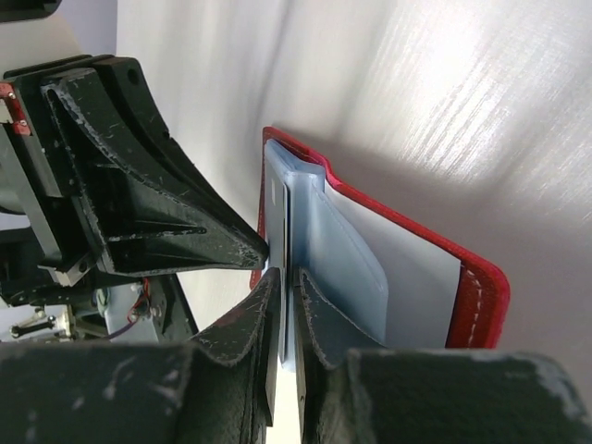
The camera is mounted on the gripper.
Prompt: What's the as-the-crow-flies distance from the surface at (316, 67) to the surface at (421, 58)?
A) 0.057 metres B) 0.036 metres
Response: A)

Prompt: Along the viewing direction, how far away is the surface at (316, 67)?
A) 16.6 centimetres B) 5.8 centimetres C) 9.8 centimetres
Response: A)

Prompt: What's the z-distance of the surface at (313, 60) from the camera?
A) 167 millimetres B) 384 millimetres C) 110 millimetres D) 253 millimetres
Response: A)

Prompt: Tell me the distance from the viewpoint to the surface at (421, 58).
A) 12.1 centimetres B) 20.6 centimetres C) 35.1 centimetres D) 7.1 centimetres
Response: A)

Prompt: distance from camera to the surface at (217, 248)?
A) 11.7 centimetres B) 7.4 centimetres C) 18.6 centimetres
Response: C)

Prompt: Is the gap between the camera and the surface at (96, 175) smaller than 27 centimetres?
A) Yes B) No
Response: A)

